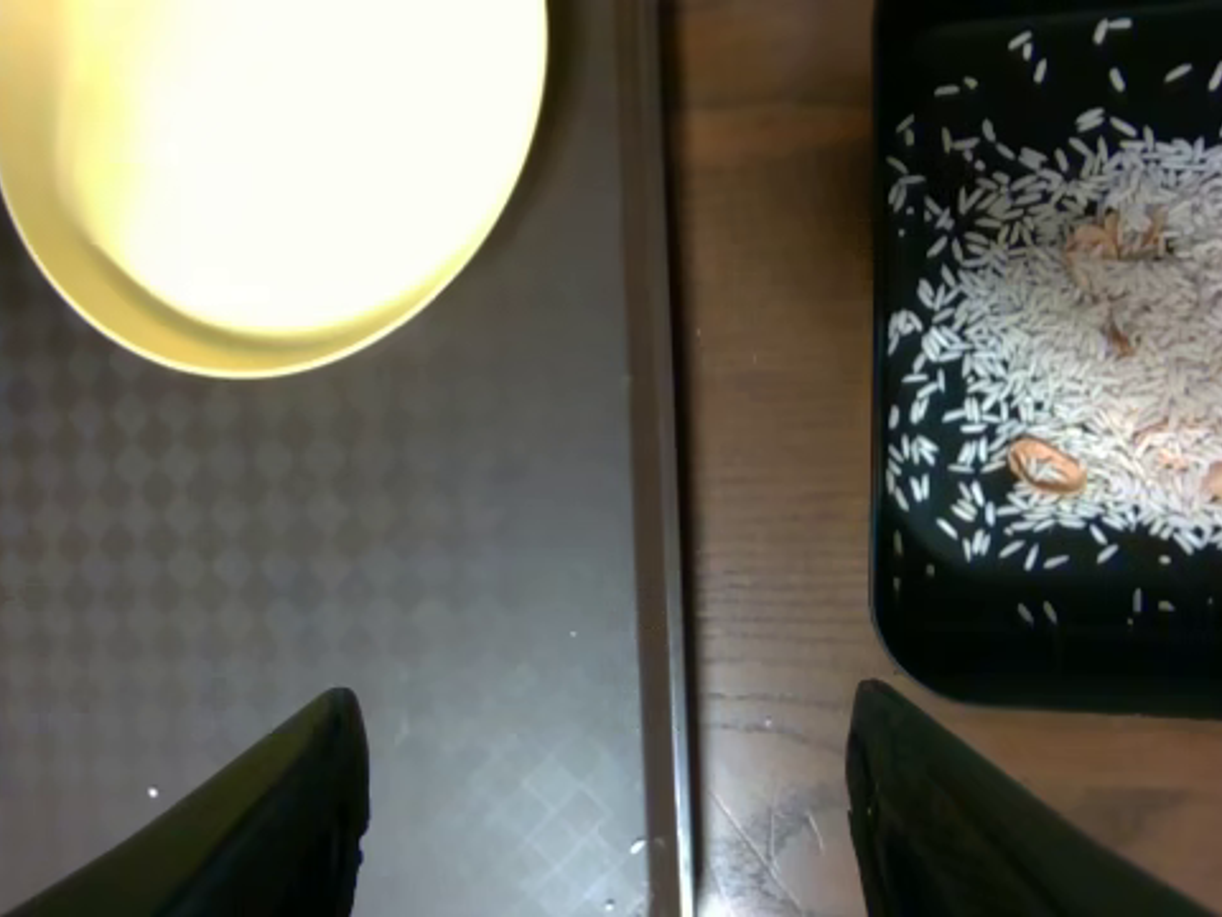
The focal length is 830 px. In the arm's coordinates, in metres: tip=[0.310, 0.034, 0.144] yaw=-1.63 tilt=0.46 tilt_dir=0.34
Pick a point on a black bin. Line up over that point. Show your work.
Black bin: at (1162, 332)
Where the gripper would land: (690, 569)
Offset right in the image ≈ 0.121 m
Offset up in the image ≈ 0.066 m
Image right, in the arm's axes = (cos(yaw), sin(yaw)) = (cos(-1.63), sin(-1.63)) = (-0.059, -0.998)
Image up, in the arm's axes = (-sin(yaw), cos(yaw)) = (0.998, -0.059)
Move = offset right × image right + offset up × image up = 0.121 × (-0.059, -0.998) + 0.066 × (0.998, -0.059) = (0.059, -0.125) m
Target = tip + move = (0.310, 0.034) + (0.059, -0.125) = (0.369, -0.091) m
Distance to move = √(0.059² + (-0.125)²) = 0.138 m
Lined up to begin with (within 0.02 m)? 0.138 ≥ 0.02, so no
